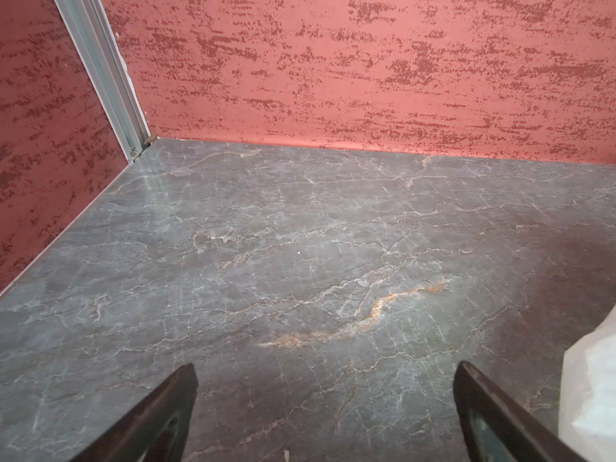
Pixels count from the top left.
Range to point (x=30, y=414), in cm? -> I'd say 17.0 centimetres.
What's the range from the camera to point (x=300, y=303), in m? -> Looks like 0.224 metres.
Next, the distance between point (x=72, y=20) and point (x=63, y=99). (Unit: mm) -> About 90 millimetres.
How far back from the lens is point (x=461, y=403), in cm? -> Around 8.4 centimetres.
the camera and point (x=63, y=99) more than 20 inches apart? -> no
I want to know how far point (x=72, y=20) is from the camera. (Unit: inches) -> Depth: 13.1 inches.
